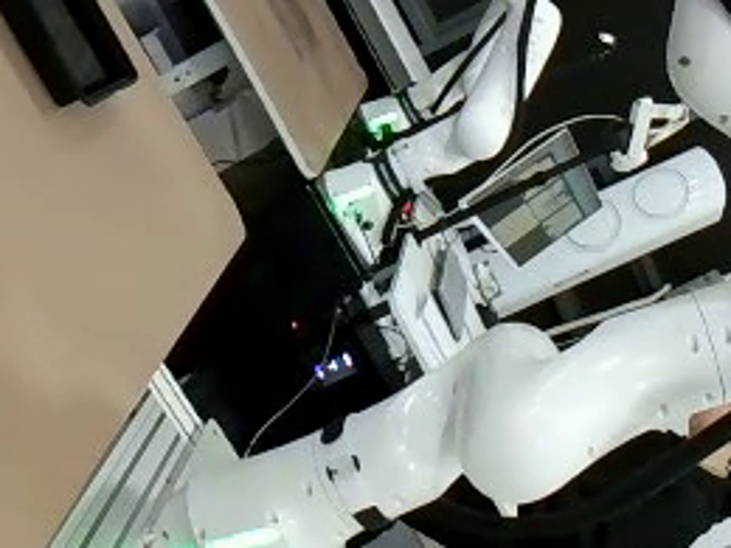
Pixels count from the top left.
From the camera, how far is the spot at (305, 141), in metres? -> 1.99 metres
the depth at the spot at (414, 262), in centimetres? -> 232 centimetres
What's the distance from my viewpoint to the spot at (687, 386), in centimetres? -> 85 centimetres
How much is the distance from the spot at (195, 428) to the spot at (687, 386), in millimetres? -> 538 millimetres
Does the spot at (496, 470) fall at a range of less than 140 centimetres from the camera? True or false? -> True
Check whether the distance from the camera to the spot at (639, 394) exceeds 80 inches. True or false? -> False
